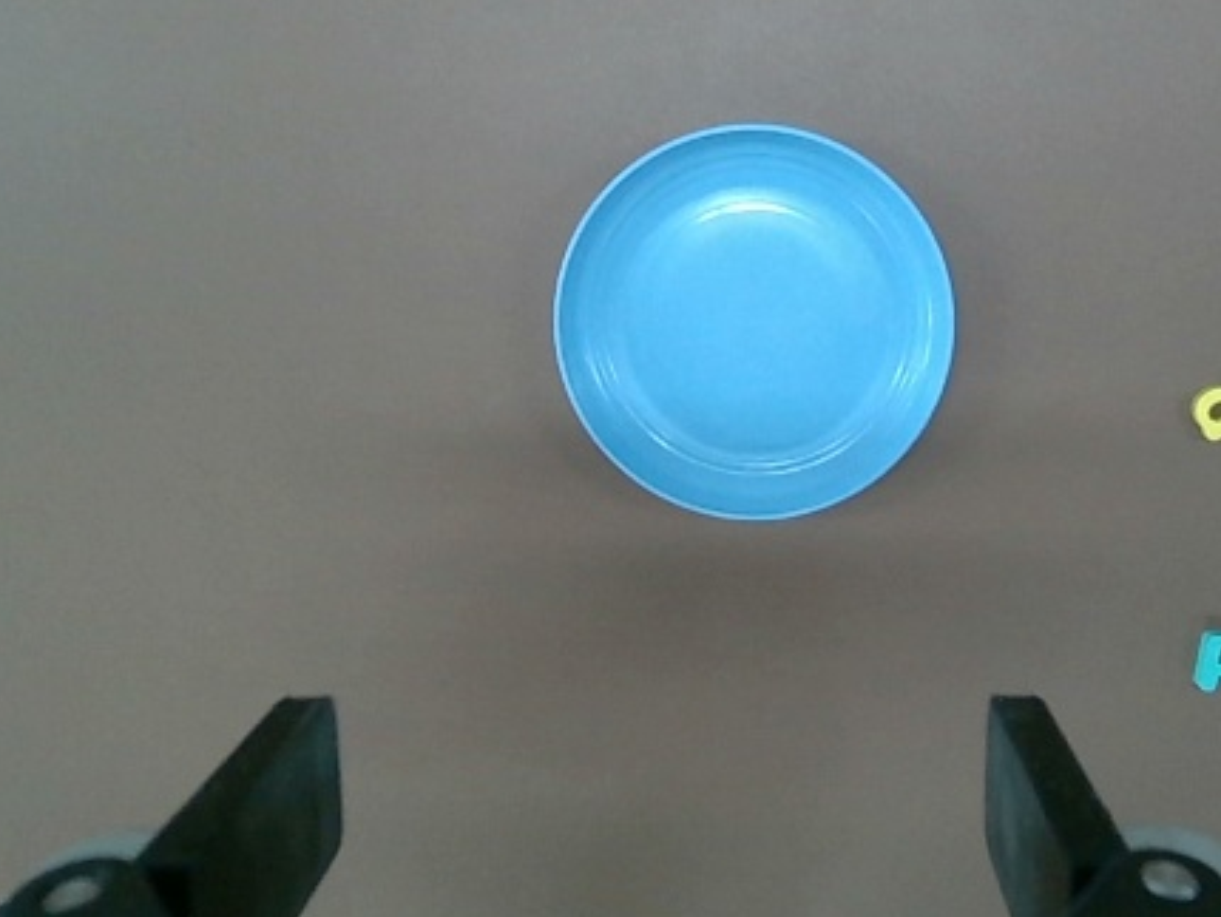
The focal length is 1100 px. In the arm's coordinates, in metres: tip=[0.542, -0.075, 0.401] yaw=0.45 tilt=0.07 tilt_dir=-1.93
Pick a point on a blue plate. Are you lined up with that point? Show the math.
Blue plate: at (756, 299)
Spot straight below the gripper: (756, 318)
Gap right in the image ≈ 0.000 m
Gap up in the image ≈ 0.009 m
Image right, in the arm's axes = (cos(yaw), sin(yaw)) = (cos(0.45), sin(0.45)) = (0.900, 0.435)
Image up, in the arm's axes = (-sin(yaw), cos(yaw)) = (-0.435, 0.900)
Move = gap right · image right + gap up · image up = 0.000 · (0.900, 0.435) + 0.009 · (-0.435, 0.900) = (-0.004, 0.008) m
Target = tip + move = (0.542, -0.075) + (-0.004, 0.008) = (0.538, -0.067) m
Distance to move = √((-0.004)² + 0.008²) = 0.009 m
Lined up (within 0.02 m)? 0.009 < 0.02, so yes
